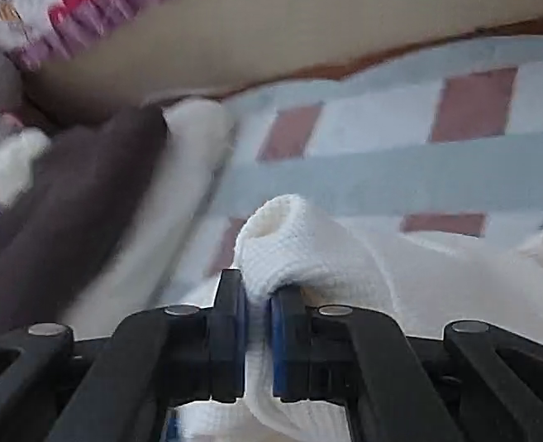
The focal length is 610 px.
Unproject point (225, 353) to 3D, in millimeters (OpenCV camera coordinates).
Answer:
(-7, 22, 98)

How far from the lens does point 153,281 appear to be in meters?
0.61

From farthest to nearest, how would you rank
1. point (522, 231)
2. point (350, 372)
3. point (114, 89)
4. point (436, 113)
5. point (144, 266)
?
point (114, 89)
point (144, 266)
point (436, 113)
point (522, 231)
point (350, 372)

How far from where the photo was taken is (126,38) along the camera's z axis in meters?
0.73

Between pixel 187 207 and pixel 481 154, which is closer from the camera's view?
pixel 481 154

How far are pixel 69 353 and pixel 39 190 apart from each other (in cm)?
62.7

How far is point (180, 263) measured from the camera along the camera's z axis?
2.002 ft

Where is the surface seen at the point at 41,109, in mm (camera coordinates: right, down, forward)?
(-403, -189, 1008)

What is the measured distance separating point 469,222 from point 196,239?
0.991 ft

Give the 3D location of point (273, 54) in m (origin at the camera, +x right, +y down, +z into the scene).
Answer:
(0.002, -0.178, 0.639)

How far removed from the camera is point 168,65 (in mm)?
748

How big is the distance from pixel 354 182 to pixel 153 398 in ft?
1.43

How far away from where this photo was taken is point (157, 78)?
0.79 m

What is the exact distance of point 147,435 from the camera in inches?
2.74

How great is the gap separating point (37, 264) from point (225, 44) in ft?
1.03

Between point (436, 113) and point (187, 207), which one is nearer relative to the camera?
point (436, 113)

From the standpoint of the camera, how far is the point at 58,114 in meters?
1.01

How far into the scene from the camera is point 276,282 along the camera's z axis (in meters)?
0.12

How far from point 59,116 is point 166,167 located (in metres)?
0.48

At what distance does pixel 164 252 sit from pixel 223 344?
0.53 meters

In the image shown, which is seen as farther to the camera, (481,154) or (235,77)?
(235,77)

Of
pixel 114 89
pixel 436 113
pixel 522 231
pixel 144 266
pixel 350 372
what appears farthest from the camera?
pixel 114 89

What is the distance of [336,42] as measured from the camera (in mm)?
581
